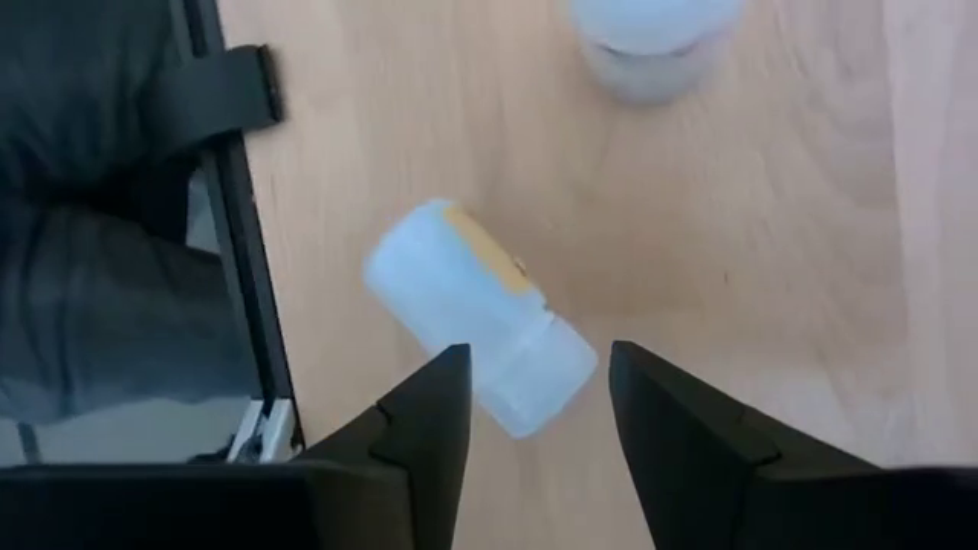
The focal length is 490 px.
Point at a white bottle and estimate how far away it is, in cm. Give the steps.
Location: (446, 280)
Opposite edges: (393, 228), (567, 402)
Size in pixels = sqrt((567 - 393)^2 + (402 - 228)^2) = 246 px
True size ≈ 6.0 cm
Depth = focal length * true size / size in pixels = 490 * 6.0 / 246 = 12.0 cm
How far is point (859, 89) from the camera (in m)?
0.113
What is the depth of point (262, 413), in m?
0.180
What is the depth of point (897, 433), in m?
0.120
